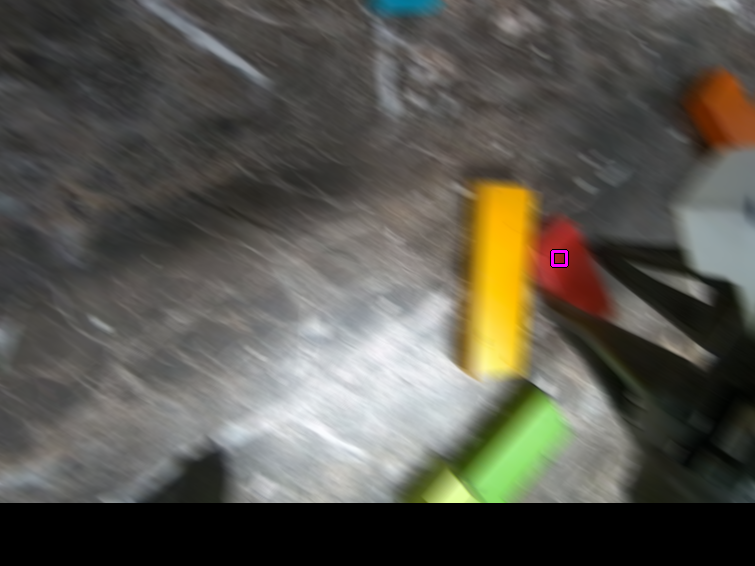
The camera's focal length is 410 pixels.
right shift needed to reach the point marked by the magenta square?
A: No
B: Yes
B

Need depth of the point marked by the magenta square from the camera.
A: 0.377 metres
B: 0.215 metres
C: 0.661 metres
B

